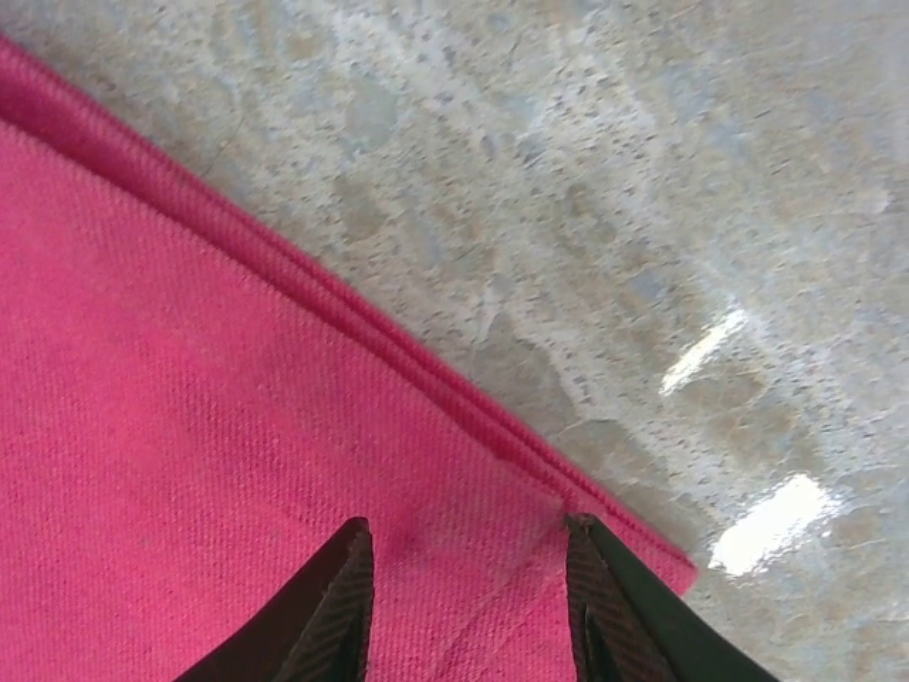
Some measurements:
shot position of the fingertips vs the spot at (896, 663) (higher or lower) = higher
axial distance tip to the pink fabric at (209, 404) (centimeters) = 2
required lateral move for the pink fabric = left
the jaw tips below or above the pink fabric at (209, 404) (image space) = below
